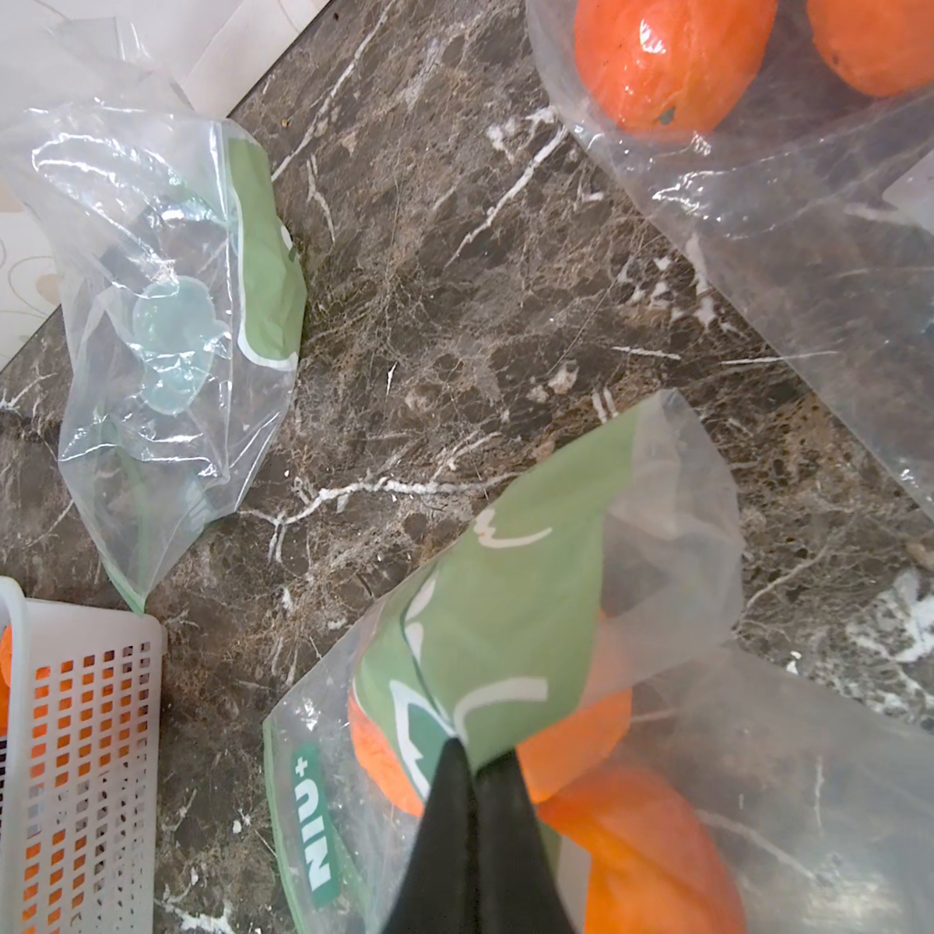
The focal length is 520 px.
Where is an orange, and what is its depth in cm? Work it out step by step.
Location: (669, 56)
Edges: (577, 68), (759, 68)
Apparent size = 759 - 577 = 182 px
True size ≈ 6.5 cm
Depth = focal length · true size / apparent size = 520 · 6.5 / 182 = 18.6 cm
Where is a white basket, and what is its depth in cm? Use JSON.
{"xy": [21, 815], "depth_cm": 29.6}
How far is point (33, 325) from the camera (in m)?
0.628
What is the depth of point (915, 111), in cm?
18.2
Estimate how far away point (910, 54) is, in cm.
16.6
